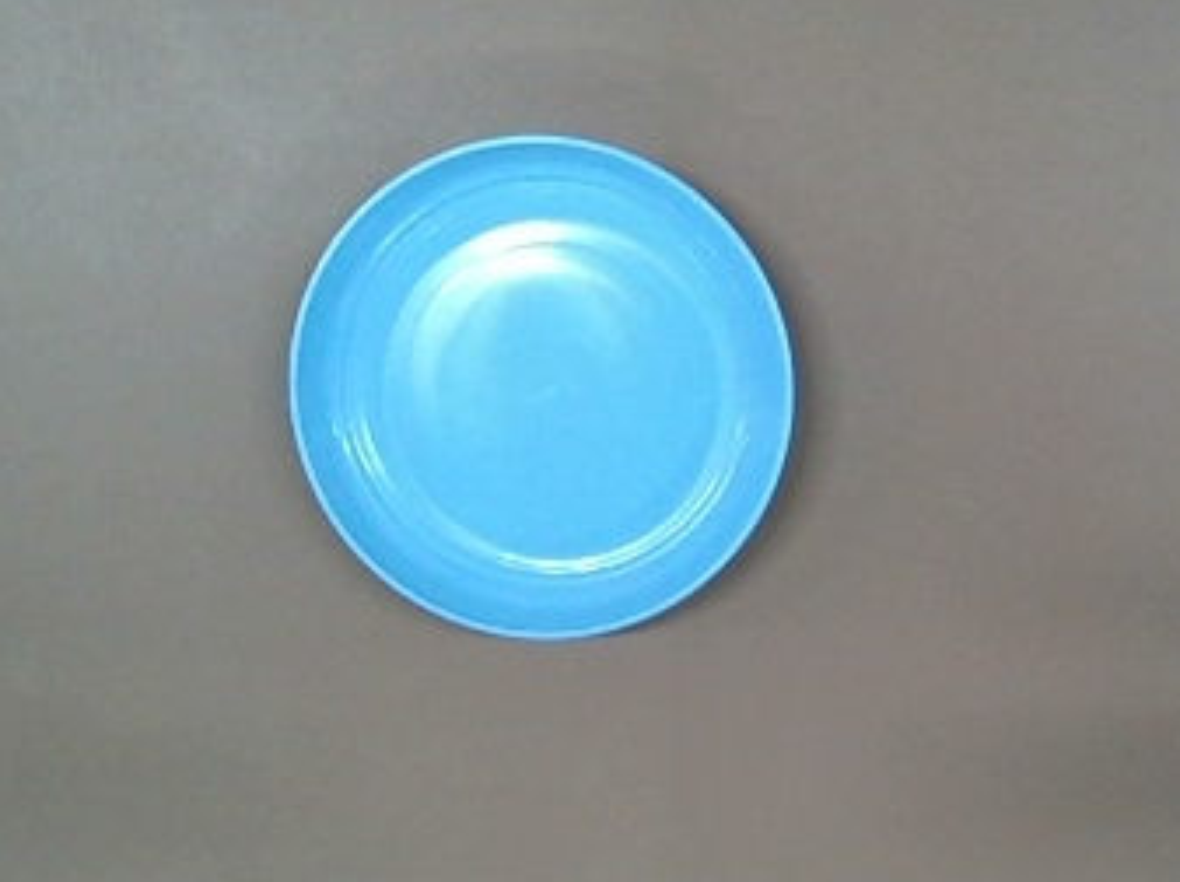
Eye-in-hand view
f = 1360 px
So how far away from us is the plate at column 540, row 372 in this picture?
54.7 cm
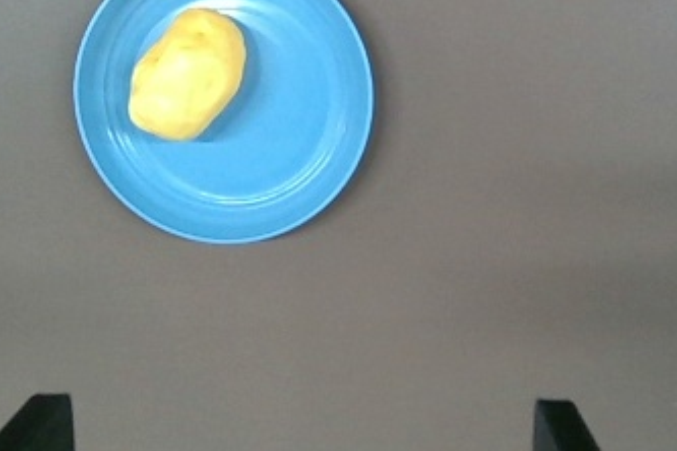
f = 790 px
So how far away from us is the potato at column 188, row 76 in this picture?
48.8 cm
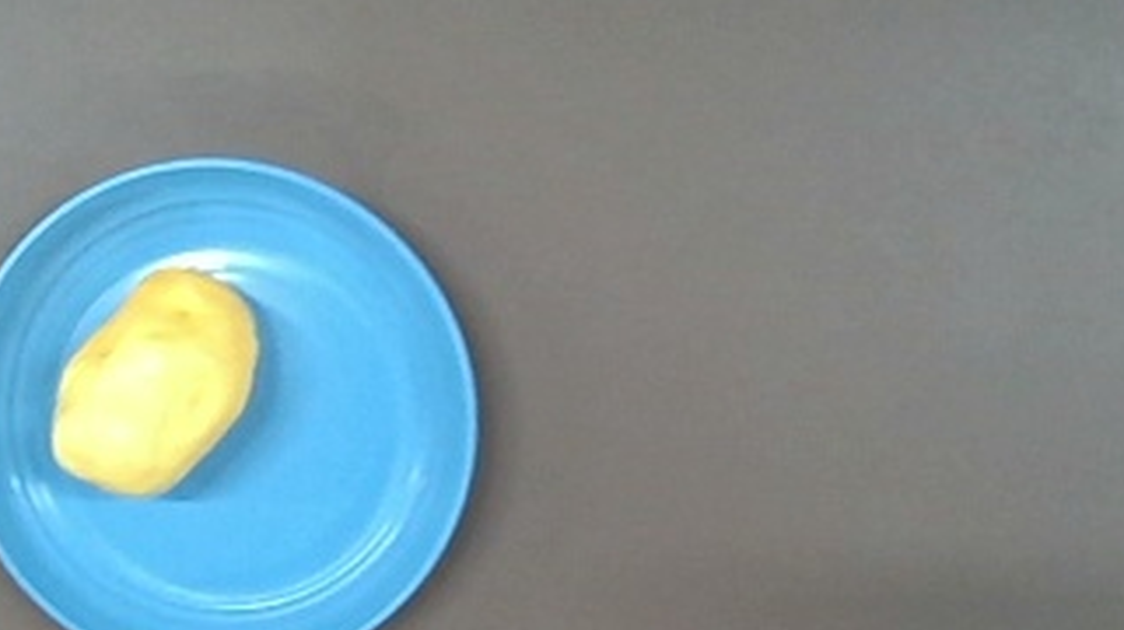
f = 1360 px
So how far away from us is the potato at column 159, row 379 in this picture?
48.4 cm
